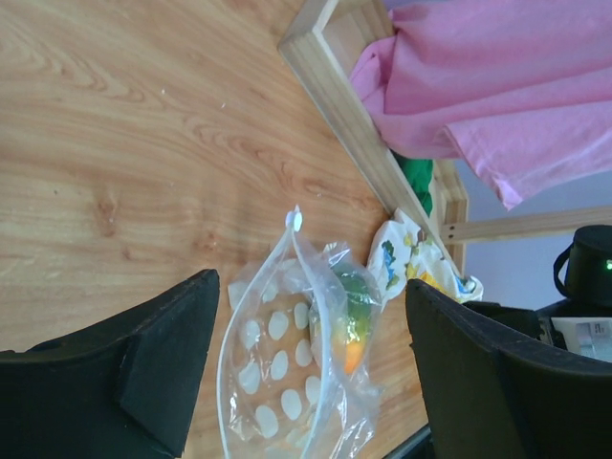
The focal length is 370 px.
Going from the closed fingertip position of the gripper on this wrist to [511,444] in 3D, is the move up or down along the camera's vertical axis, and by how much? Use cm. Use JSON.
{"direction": "down", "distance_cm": 2.1}

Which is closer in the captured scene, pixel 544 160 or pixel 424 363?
pixel 424 363

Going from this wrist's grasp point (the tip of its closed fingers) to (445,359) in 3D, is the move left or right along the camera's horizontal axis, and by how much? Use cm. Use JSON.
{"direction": "right", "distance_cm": 3.7}

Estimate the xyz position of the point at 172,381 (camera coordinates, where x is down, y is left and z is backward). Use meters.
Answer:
(0.040, 0.038, -0.101)

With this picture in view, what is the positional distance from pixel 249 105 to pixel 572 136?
31.8 cm

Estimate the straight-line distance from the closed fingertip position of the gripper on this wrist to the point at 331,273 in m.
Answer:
0.152

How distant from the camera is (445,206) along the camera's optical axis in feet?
2.858

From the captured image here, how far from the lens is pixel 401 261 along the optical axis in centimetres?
60.8

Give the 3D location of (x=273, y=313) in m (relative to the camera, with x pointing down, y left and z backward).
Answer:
(0.081, 0.038, -0.378)

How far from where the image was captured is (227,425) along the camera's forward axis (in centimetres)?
32.1

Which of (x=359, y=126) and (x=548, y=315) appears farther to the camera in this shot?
(x=359, y=126)

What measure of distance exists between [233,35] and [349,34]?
0.264m

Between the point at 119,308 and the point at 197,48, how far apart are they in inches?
9.50

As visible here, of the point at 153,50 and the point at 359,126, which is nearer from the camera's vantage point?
the point at 153,50

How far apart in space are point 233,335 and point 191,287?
233 millimetres

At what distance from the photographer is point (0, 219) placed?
21.3 cm

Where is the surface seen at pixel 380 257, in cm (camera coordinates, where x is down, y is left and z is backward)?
(3.5, -9.7, -53.5)

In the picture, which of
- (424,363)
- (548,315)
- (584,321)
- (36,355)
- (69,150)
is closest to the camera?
(36,355)

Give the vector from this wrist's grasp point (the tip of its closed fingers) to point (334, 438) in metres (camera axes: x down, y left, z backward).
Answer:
(0.134, -0.017, -0.126)

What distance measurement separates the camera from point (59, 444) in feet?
0.201

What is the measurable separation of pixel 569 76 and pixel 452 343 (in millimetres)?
460

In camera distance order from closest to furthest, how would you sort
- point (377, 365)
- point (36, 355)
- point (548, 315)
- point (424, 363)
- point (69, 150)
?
point (36, 355) → point (424, 363) → point (69, 150) → point (548, 315) → point (377, 365)

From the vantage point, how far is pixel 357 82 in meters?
0.577

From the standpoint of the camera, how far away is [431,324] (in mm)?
112

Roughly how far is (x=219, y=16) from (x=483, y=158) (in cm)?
30.5

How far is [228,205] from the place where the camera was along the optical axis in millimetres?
352

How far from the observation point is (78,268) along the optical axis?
24.3 centimetres
